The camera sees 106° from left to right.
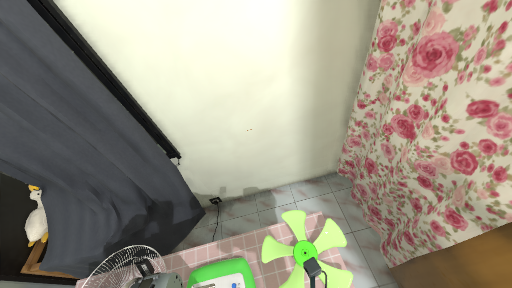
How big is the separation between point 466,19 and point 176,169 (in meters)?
1.19

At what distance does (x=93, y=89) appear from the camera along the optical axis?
2.085 ft

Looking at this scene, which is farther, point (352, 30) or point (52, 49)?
point (352, 30)

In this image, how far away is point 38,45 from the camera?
0.51m

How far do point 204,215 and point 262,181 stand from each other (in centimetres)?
56.3

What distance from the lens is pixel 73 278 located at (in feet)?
3.68

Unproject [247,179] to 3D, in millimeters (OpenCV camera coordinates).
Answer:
(-62, 260, 1424)

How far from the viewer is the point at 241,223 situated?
4.873 ft

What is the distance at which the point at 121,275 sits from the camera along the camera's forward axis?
750 mm

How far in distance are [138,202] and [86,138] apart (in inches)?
17.03

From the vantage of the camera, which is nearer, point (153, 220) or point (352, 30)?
point (352, 30)

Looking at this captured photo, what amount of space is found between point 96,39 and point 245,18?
1.580ft

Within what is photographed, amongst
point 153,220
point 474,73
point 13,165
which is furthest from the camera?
point 153,220

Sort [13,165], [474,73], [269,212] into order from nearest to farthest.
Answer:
[474,73], [13,165], [269,212]

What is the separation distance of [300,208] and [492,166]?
1.12 metres

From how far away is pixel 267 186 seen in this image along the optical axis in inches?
61.48

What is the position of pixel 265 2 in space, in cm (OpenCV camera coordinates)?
(3.1, -45.8, 62.9)

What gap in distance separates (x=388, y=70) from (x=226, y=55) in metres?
0.63

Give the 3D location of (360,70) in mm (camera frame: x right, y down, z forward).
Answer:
(482, -339, 896)

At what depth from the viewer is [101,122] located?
73.7 cm

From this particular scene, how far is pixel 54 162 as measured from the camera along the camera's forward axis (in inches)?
30.98

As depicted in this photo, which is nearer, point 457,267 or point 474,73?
point 474,73

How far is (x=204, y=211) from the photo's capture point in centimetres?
146.2
